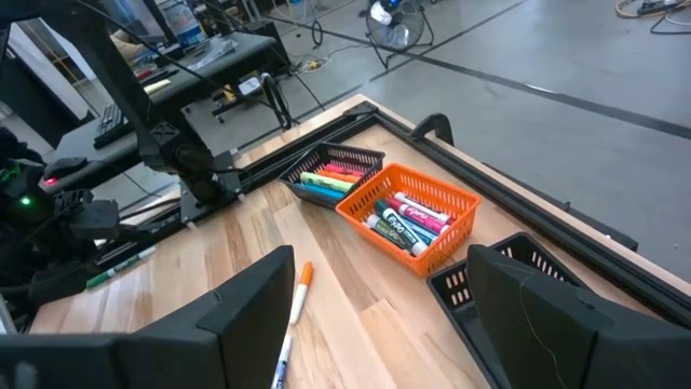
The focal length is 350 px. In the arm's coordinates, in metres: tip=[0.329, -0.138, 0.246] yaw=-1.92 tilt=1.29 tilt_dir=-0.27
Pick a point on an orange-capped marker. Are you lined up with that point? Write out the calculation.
Orange-capped marker: pixel (303, 284)
Going straight down, the gripper lands: below the picture
Offset right in the picture ≈ -0.143 m
Offset up in the picture ≈ 0.213 m
Picture right, in the arm's axes = (cos(yaw), sin(yaw)) = (cos(-1.92), sin(-1.92)) = (-0.342, -0.940)
Picture up, in the arm's axes = (-sin(yaw), cos(yaw)) = (0.940, -0.342)
Move = offset right × picture right + offset up × picture up = -0.143 × (-0.342, -0.940) + 0.213 × (0.940, -0.342) = (0.249, 0.062) m
Goal = tip + move = (0.329, -0.138) + (0.249, 0.062) = (0.578, -0.076) m
Distance to move = √(0.249² + 0.062²) = 0.257 m
Lined up (within 0.02 m)? 0.257 ≥ 0.02, so no
